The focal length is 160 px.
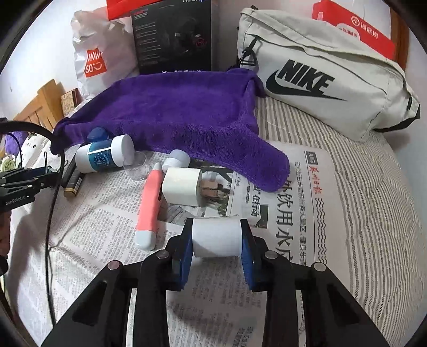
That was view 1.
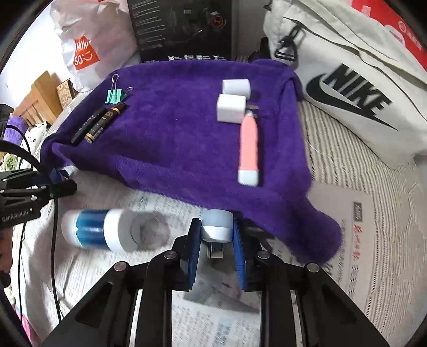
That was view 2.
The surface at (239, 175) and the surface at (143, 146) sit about one hundred ten millimetres from each other.
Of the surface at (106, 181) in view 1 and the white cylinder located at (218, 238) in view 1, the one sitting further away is the surface at (106, 181) in view 1.
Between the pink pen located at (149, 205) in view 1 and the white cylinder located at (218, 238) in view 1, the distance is sixty-nine millimetres.
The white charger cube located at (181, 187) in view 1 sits one hundred twenty-five millimetres from the camera.
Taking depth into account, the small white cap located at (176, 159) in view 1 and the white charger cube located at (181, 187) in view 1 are thirty-five millimetres apart.
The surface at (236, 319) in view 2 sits ninety-one millimetres from the camera.
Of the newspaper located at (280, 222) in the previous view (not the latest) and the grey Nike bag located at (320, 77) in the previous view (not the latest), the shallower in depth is the newspaper.
